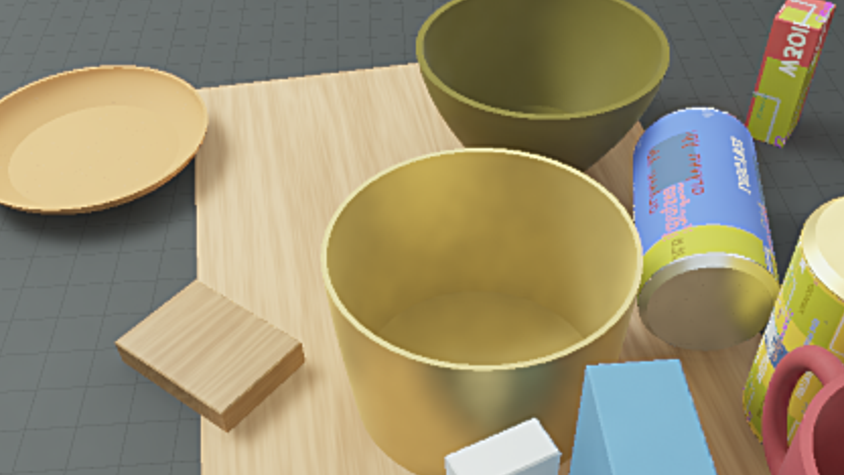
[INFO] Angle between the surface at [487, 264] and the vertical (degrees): 5
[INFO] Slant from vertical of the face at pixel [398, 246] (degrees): 4
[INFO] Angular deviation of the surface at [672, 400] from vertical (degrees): 90
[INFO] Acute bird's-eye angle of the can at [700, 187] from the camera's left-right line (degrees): 82
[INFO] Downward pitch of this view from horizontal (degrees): 42
